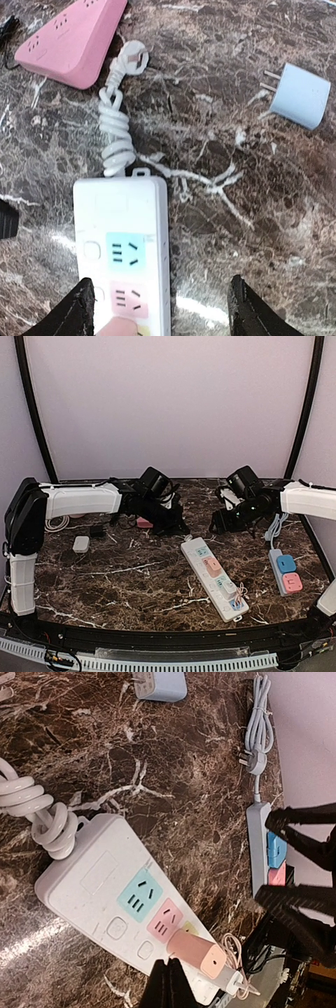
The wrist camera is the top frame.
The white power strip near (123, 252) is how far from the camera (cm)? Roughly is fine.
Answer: About 18 centimetres.
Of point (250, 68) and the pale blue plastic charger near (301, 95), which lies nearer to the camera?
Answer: That's the pale blue plastic charger near (301, 95).
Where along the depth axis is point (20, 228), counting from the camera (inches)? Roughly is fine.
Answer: Maybe 10 inches.
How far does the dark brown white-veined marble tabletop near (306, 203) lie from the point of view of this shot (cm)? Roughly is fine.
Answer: Its depth is about 18 centimetres.
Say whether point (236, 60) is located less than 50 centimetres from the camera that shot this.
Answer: yep
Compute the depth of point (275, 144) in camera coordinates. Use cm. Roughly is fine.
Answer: Depth: 19 centimetres.
